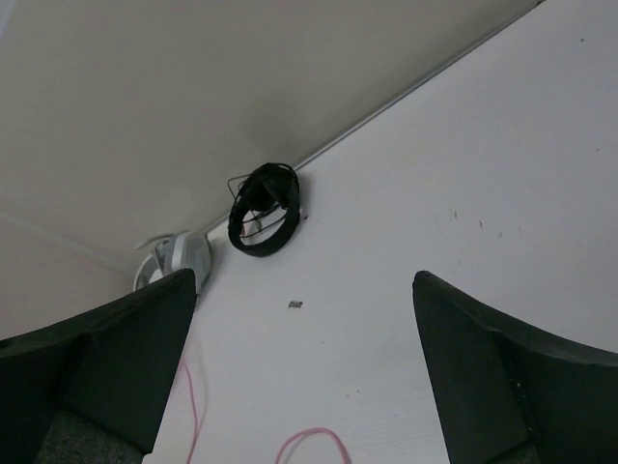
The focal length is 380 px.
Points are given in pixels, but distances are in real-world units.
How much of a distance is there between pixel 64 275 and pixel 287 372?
73.4 cm

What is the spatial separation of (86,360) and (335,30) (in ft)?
2.111

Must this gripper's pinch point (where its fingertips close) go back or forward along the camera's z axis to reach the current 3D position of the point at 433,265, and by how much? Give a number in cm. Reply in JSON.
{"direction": "forward", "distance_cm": 29.6}

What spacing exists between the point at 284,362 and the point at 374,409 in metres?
0.161

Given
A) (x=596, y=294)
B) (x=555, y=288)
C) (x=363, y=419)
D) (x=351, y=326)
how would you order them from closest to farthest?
1. (x=596, y=294)
2. (x=555, y=288)
3. (x=363, y=419)
4. (x=351, y=326)

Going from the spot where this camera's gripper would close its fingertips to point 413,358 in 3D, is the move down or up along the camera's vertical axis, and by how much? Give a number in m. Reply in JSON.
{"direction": "down", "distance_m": 0.117}

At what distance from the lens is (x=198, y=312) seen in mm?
739

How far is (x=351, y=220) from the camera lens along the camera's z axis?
1.912 ft

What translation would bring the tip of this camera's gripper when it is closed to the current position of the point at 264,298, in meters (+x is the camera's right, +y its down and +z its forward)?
(-0.082, 0.094, 0.476)

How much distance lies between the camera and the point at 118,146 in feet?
2.480

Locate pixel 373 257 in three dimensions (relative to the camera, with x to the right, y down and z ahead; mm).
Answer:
(75, 38, 514)

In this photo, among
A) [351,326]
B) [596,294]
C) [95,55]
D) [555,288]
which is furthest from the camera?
[95,55]

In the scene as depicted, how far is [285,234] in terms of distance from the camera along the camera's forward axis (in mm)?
653

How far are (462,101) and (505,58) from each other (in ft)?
0.280

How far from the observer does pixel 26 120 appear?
0.698 metres

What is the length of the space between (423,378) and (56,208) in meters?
0.892

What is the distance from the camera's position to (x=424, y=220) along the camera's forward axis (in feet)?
1.602

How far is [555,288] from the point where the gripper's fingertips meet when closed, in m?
0.300

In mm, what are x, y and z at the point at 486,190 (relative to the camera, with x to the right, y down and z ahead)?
(201, -46, 450)

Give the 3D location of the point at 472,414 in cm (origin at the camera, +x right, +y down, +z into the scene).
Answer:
(3.8, 4.5, 9.2)

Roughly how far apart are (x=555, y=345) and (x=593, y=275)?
32.1 centimetres

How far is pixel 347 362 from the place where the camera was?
1.489 feet

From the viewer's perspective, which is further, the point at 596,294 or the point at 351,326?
the point at 351,326

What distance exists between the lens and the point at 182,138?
75.1cm

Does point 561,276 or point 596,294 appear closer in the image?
point 596,294

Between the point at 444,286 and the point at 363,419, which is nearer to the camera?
the point at 444,286

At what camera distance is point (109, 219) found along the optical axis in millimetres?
913
